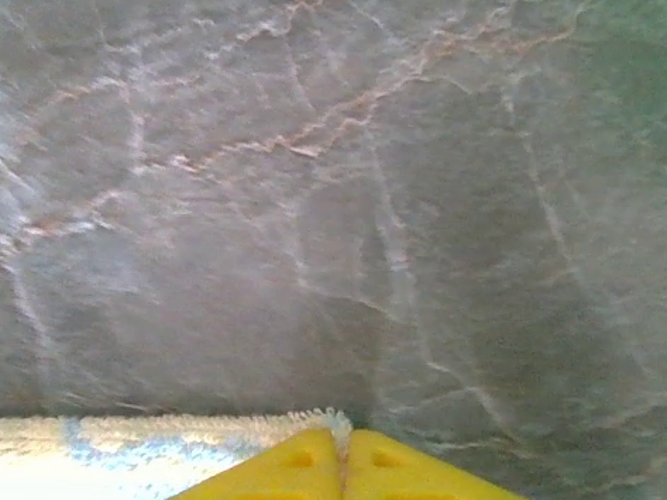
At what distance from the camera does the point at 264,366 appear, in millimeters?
96 mm.
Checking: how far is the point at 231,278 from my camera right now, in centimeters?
9.4 cm.
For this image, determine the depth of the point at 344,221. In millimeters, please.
89 mm.
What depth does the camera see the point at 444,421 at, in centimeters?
9.1 cm.
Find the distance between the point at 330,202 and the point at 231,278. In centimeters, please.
2.2 cm.
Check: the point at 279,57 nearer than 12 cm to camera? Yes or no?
Yes.
